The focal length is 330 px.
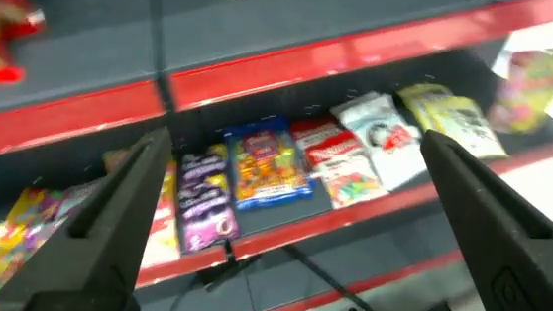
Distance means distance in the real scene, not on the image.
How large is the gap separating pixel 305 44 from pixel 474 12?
211 millimetres

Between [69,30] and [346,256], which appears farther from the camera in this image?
[346,256]

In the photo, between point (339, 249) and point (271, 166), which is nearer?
point (271, 166)

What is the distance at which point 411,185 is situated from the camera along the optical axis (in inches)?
27.80

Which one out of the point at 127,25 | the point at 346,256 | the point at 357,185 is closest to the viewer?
the point at 127,25

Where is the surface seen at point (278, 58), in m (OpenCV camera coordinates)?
(0.003, -0.107, 0.357)

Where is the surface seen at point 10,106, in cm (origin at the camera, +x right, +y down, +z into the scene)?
(-27.2, -5.0, 32.4)

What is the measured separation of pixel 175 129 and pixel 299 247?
541mm

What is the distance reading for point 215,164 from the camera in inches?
29.24

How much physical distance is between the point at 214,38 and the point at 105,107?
0.145m

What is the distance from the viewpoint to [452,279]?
40.20 inches

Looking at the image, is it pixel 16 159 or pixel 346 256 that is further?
pixel 346 256

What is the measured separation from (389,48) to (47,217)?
773 millimetres

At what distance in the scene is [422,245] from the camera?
1004mm

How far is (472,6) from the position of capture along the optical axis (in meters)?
0.383

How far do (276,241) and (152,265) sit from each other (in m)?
0.249

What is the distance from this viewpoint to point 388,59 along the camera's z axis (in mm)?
387

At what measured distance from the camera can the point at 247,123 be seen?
79.4 cm

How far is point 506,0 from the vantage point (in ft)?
1.276

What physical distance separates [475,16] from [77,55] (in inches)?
18.85

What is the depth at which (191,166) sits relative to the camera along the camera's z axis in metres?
0.745

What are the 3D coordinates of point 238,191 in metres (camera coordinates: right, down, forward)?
(-0.080, 0.078, 0.678)

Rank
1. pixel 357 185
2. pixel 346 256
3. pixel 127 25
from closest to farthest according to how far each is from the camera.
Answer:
pixel 127 25, pixel 357 185, pixel 346 256
